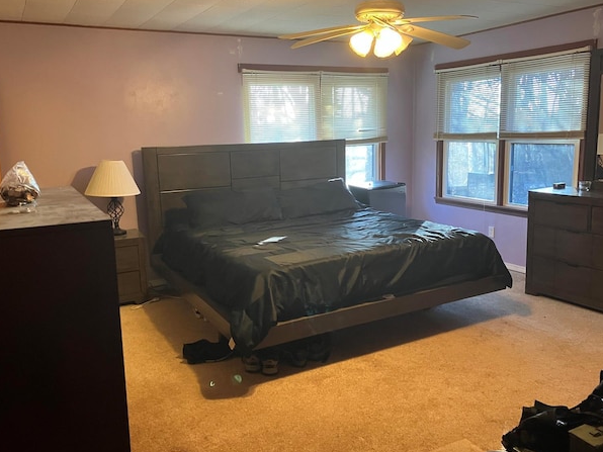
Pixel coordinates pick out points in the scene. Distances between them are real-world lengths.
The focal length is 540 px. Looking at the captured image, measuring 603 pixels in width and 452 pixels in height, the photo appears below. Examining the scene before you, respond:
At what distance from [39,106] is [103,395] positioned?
3609mm

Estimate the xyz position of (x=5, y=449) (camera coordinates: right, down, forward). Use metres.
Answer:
(-0.71, 0.54, 1.30)

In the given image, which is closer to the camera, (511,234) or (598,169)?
(598,169)

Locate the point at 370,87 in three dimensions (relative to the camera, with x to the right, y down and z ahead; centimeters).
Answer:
(74, -148, 580)

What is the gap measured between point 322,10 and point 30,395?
11.3 ft

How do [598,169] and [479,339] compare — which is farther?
[598,169]

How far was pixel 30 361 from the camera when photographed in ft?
4.27

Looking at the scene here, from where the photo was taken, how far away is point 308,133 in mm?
5480

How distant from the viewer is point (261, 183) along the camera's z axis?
5.09 meters

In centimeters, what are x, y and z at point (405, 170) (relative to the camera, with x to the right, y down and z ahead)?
(120, -64, 625)

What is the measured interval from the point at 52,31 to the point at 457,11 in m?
3.18

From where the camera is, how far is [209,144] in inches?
197

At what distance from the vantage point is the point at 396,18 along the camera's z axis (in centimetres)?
294

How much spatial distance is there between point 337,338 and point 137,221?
2.20 meters

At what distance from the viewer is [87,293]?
1.33 meters

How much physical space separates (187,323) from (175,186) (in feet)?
4.27

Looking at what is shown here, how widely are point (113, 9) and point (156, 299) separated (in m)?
2.28

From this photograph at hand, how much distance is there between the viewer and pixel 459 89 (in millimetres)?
5551

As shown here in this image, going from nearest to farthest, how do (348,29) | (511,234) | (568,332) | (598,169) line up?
(348,29) < (568,332) < (598,169) < (511,234)

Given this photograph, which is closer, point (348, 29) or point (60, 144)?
point (348, 29)

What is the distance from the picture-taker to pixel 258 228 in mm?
4308

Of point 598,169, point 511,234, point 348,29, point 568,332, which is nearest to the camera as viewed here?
point 348,29

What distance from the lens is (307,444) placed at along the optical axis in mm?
2477
